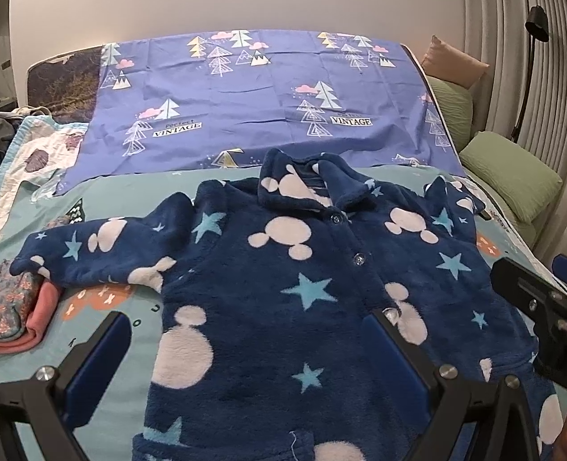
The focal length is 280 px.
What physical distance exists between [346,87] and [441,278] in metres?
0.894

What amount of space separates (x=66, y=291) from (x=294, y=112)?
2.622ft

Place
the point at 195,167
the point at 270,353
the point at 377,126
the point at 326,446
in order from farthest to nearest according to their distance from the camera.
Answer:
the point at 377,126
the point at 195,167
the point at 270,353
the point at 326,446

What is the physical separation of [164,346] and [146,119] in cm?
84.5

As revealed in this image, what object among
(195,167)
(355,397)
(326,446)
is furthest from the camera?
(195,167)

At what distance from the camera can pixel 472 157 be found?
3.459 ft

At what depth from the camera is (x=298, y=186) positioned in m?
0.397

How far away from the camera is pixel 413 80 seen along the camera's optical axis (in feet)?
3.400

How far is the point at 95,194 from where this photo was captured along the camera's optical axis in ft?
1.640

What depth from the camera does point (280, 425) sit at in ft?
0.498

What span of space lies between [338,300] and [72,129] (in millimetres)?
1046

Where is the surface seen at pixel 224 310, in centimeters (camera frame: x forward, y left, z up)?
(23.9, 5.2, -7.3)

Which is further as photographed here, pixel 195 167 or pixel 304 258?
pixel 195 167

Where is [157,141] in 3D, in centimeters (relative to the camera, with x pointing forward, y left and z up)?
(73.0, 37.0, 26.9)

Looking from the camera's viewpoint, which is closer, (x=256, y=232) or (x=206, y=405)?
(x=206, y=405)

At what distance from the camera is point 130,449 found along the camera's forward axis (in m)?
0.148

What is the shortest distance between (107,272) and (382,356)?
33.2cm

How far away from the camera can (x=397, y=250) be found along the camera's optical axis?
338 millimetres

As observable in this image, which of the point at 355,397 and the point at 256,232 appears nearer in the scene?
the point at 355,397

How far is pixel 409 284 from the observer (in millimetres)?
288

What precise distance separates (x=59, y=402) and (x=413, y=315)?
0.287 meters

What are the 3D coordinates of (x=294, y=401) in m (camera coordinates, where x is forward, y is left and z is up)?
(0.167, -0.011, -0.120)

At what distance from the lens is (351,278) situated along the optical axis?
28.6 centimetres
